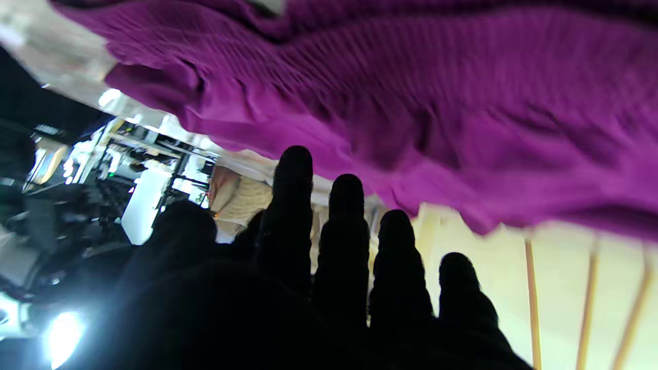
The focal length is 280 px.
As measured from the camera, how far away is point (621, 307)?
1.358ft

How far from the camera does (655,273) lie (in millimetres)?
396

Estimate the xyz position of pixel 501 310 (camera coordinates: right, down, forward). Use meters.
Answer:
(0.322, 0.245, 0.527)

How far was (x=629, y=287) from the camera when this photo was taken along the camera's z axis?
0.41 m

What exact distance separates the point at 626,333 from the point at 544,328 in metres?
0.10

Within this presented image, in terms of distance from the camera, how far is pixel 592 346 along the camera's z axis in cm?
42.8

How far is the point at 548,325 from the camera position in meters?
0.47

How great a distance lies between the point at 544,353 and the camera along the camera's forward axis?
1.532 feet

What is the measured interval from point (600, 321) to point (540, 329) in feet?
0.28

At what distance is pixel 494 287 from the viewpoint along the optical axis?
1.783 feet

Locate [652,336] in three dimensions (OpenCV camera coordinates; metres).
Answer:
(0.453, 0.220, 0.384)

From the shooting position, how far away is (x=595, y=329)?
43.0 cm

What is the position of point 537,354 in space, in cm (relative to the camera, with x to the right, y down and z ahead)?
(35.2, 29.6, 47.4)

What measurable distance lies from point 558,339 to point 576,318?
46 millimetres

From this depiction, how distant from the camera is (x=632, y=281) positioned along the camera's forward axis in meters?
0.41
